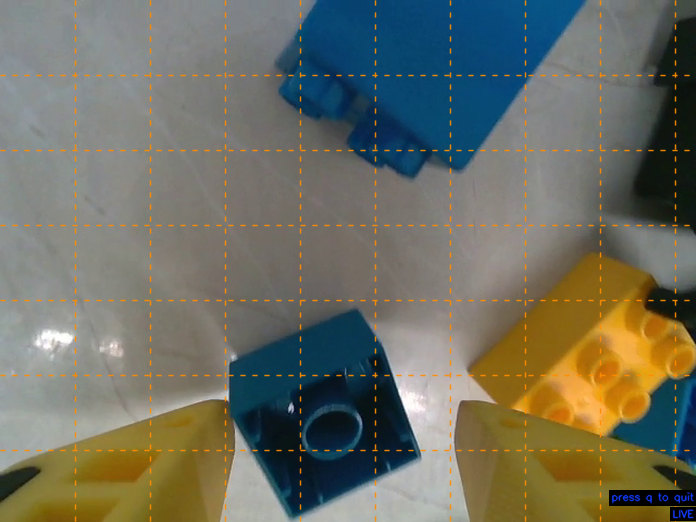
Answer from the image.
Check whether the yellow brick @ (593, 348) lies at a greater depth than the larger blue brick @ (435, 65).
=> Yes.
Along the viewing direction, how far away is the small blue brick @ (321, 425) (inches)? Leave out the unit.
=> 3.7
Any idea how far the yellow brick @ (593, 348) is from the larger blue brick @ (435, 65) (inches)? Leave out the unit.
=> 3.1
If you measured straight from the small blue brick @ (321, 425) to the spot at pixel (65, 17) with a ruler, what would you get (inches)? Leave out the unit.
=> 3.6
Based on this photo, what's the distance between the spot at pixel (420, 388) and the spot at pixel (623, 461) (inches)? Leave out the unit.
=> 2.3
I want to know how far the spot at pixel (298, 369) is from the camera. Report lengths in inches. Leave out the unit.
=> 3.4
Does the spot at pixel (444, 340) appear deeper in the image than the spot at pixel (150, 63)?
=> Yes.
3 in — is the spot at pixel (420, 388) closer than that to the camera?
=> No.
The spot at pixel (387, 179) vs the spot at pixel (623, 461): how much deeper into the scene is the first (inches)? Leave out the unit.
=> 1.3
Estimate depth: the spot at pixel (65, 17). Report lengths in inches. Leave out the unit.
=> 2.9
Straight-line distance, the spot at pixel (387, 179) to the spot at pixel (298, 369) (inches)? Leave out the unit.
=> 1.8
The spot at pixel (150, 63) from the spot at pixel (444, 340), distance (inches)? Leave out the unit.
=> 3.6
